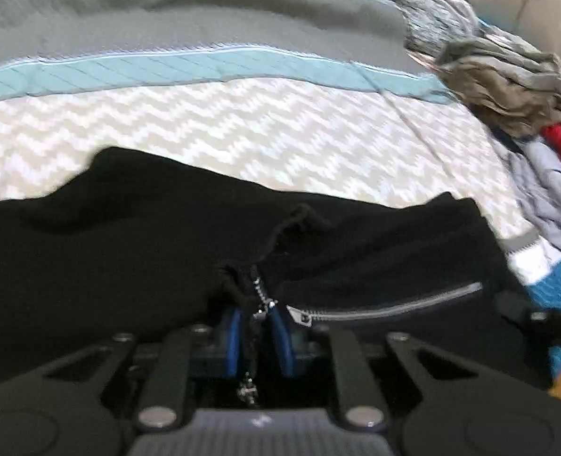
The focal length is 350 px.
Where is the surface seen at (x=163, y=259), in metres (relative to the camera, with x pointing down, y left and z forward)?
(0.018, 0.064, 0.186)

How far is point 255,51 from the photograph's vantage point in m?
0.435

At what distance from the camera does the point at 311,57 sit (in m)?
0.482

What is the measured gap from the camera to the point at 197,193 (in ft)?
0.732

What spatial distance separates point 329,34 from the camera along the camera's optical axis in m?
0.573

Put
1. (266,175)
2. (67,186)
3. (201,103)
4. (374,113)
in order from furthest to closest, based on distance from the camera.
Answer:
(374,113)
(201,103)
(266,175)
(67,186)

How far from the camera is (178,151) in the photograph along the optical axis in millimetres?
287

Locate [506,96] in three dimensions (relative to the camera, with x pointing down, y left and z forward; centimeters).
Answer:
(-22.0, -38.4, 47.0)

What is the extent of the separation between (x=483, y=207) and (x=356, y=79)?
26.3 cm

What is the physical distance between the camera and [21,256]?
16.4cm

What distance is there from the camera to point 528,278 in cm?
30.0

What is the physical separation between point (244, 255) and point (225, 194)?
0.172ft

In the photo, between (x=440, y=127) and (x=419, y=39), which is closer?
(x=440, y=127)

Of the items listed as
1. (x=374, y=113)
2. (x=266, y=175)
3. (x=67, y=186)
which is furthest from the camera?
(x=374, y=113)

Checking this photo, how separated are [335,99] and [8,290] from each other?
0.395 m

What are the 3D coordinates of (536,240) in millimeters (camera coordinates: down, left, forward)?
(15, -322, 353)

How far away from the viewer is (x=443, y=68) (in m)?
0.602

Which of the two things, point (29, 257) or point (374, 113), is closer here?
point (29, 257)

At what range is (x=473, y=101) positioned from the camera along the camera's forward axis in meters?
0.520

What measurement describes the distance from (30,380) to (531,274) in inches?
16.16

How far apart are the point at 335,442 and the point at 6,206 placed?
237mm

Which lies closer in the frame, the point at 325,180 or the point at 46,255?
the point at 46,255

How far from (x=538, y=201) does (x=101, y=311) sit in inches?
20.03
